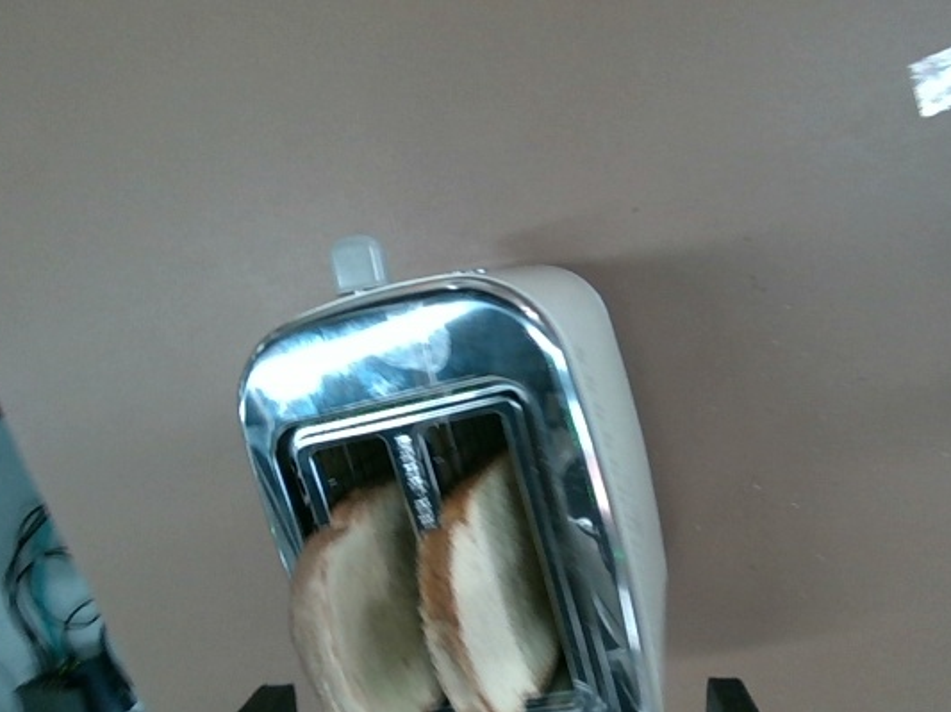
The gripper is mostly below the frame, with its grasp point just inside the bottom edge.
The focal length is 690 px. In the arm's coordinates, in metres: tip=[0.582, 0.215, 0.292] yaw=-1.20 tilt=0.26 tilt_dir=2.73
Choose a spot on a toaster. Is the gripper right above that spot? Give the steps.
Toaster: at (598, 448)
Spot straight below the gripper: (578, 510)
Error right in the image ≈ 0.007 m
Error up in the image ≈ 0.024 m
Image right, in the arm's axes = (cos(yaw), sin(yaw)) = (cos(-1.20), sin(-1.20)) = (0.362, -0.932)
Image up, in the arm's axes = (-sin(yaw), cos(yaw)) = (0.932, 0.362)
Move = error right × image right + error up × image up = 0.007 × (0.362, -0.932) + 0.024 × (0.932, 0.362) = (0.025, 0.002) m
Goal = tip + move = (0.582, 0.215) + (0.025, 0.002) = (0.607, 0.217) m
Length of the move = √(0.025² + 0.002²) = 0.025 m
Lined up (within 0.02 m)? 0.025 ≥ 0.02, so no
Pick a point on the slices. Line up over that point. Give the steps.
Slices: at (430, 616)
Spot straight below the gripper: (578, 510)
Error right in the image ≈ -0.049 m
Error up in the image ≈ -0.028 m
Image right, in the arm's axes = (cos(yaw), sin(yaw)) = (cos(-1.20), sin(-1.20)) = (0.362, -0.932)
Image up, in the arm's axes = (-sin(yaw), cos(yaw)) = (0.932, 0.362)
Move = error right × image right + error up × image up = -0.049 × (0.362, -0.932) + (-0.028) × (0.932, 0.362) = (-0.044, 0.036) m
Goal = tip + move = (0.582, 0.215) + (-0.044, 0.036) = (0.538, 0.251) m
Length of the move = √((-0.044)² + 0.036²) = 0.057 m
Lined up before moving (within 0.02 m)? 0.057 ≥ 0.02, so no
